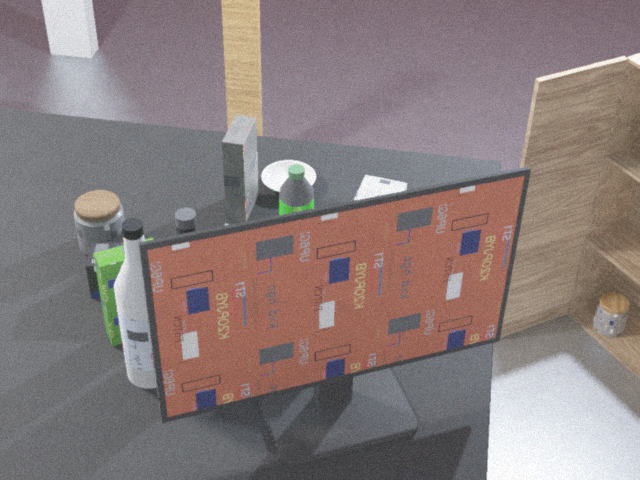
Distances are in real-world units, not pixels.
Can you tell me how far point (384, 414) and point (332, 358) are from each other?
0.462ft

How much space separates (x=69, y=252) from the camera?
183.5cm

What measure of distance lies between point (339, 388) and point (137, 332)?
31.7cm

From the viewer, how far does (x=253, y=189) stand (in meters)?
1.93

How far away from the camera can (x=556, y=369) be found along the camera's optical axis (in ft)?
9.31

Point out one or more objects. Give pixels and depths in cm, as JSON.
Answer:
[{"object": "box", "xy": [240, 168], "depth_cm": 183.1}, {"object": "monitor", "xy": [331, 308], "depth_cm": 140.5}]

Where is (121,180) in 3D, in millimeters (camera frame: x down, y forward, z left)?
(-119, 2008, 396)

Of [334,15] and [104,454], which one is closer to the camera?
[104,454]

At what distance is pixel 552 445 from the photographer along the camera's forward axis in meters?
2.63

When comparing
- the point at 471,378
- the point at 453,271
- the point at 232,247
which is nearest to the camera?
the point at 232,247

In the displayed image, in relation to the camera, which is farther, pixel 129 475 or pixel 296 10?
pixel 296 10

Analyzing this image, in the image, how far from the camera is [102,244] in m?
1.74

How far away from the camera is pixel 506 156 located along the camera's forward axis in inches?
143.55

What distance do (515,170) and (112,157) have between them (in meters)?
0.99

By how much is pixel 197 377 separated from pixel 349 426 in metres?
0.26

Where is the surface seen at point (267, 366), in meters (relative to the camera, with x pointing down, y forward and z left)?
(0.181, 1.436, 0.075)

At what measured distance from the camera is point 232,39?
10.294 feet

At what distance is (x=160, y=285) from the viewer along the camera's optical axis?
127.6cm
